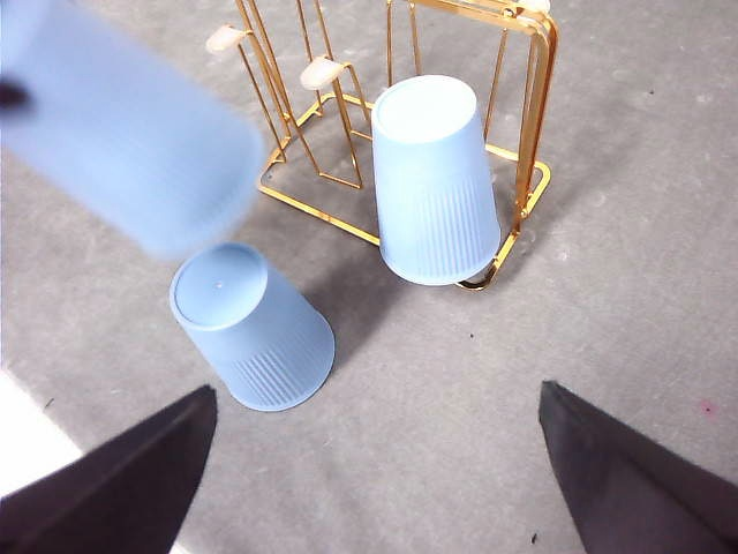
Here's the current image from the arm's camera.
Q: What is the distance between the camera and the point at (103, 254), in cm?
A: 45.0 cm
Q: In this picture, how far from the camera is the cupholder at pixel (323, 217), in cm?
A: 43.3 cm
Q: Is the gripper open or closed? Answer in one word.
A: Open
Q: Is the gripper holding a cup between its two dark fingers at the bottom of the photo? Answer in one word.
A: No
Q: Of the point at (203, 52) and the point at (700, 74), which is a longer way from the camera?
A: The point at (203, 52)
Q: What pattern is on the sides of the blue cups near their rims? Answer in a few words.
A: Vertical ridges
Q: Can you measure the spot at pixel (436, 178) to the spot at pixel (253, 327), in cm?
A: 12.8 cm
